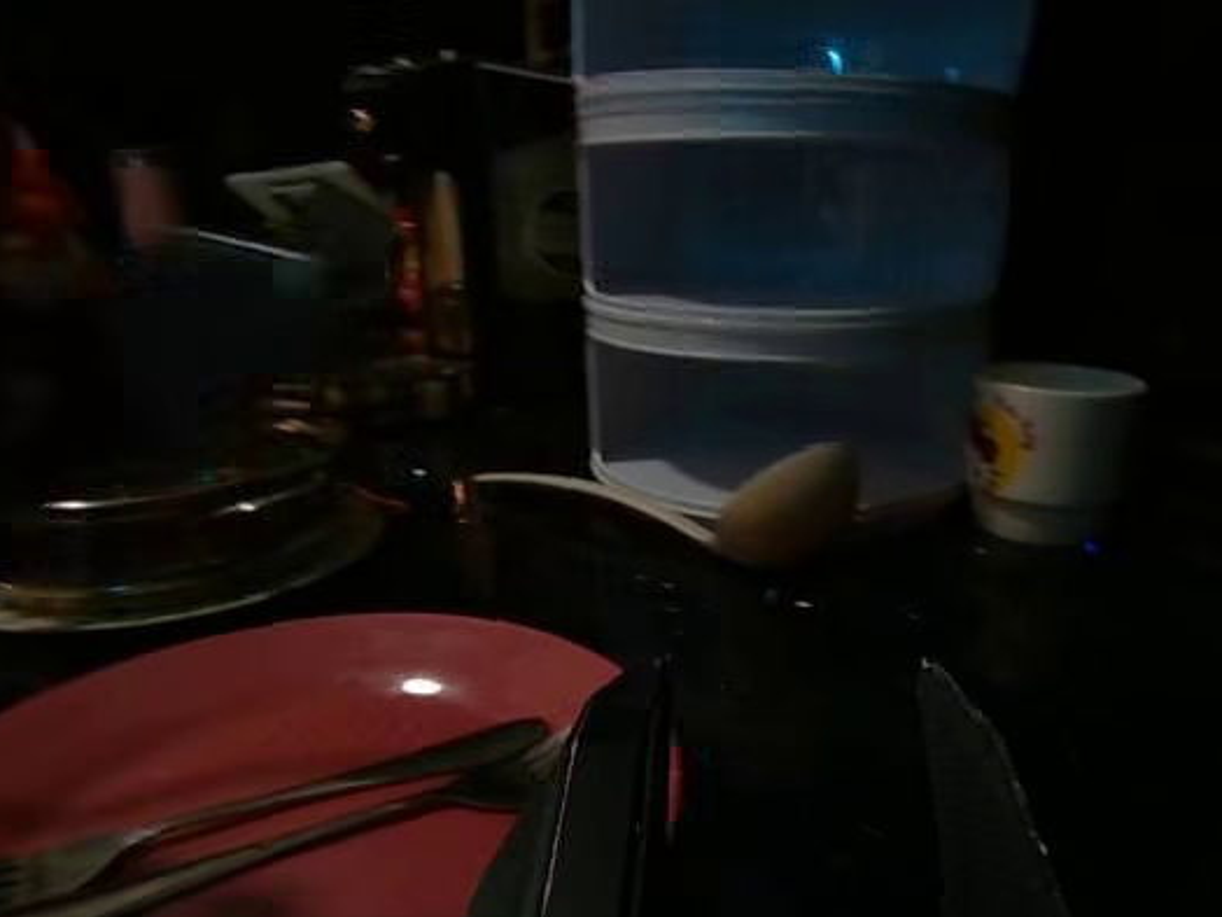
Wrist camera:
Q1. Is the width of the mug above 10 centimetres? Write 1 for yes and 0 for no.
A1. 0

Q2. The fork is how far from the camera? A rough figure will do. Say it as you would aloud.
A2. twenty-five centimetres

Q3. distance camera the plate
A rough figure will do. Say it as you would aloud.
A3. twenty-eight centimetres

